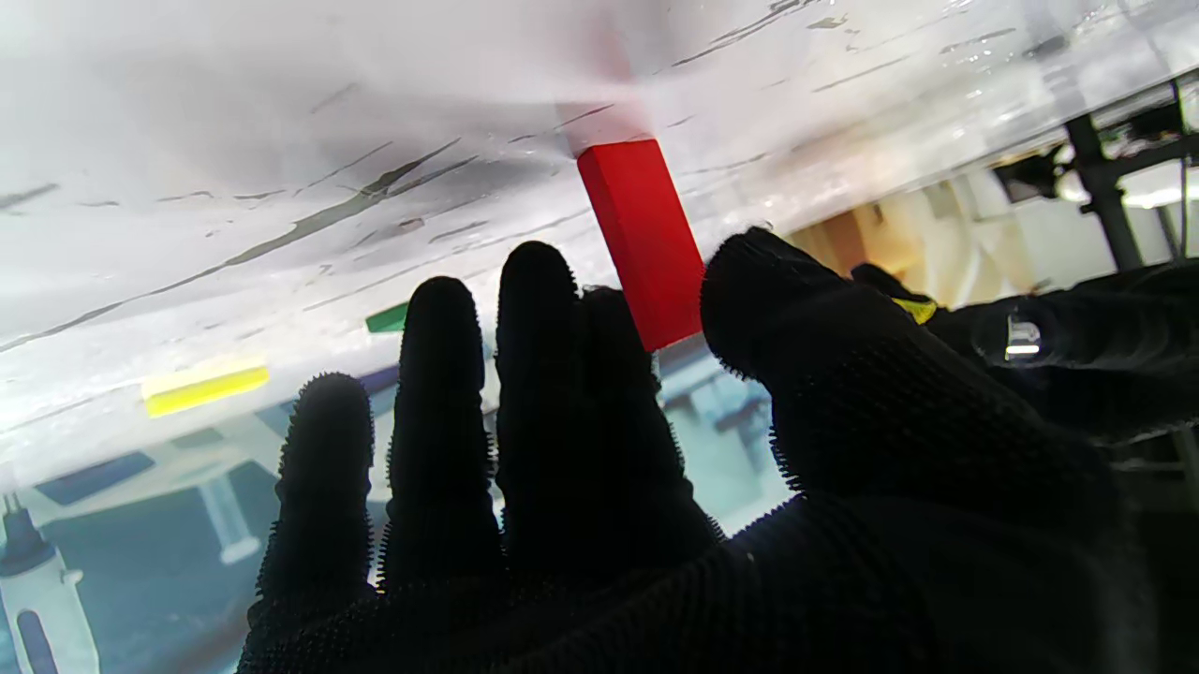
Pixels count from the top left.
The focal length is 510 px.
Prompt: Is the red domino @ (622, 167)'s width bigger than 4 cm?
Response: no

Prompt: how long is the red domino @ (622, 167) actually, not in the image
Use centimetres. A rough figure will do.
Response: The length of the red domino @ (622, 167) is about 4 cm.

